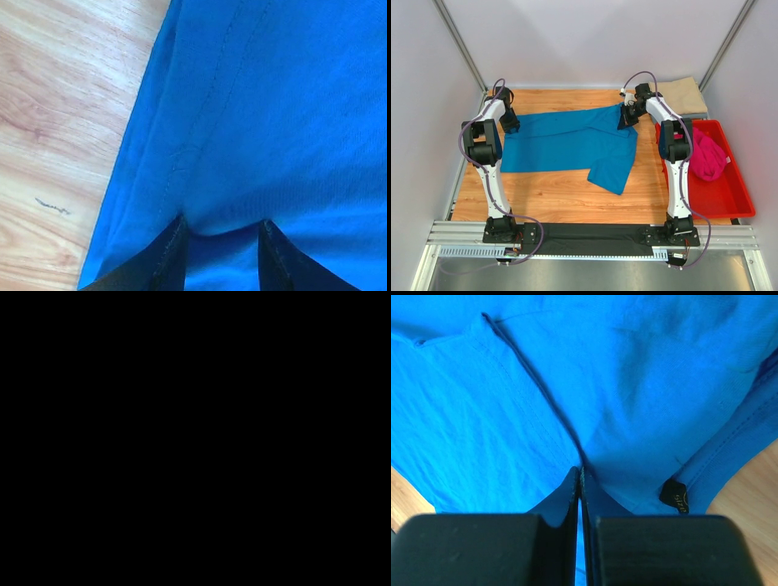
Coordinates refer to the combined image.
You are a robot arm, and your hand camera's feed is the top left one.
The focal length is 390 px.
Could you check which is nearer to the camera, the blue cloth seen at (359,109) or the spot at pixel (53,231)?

The blue cloth seen at (359,109).

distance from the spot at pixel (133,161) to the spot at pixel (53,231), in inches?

~1.9 inches.

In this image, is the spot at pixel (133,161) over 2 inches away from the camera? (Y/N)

Y.

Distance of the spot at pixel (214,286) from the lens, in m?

~0.169 metres.

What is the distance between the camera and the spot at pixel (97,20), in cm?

~12.0 centimetres.

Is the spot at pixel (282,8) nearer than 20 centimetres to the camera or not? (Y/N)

Y.

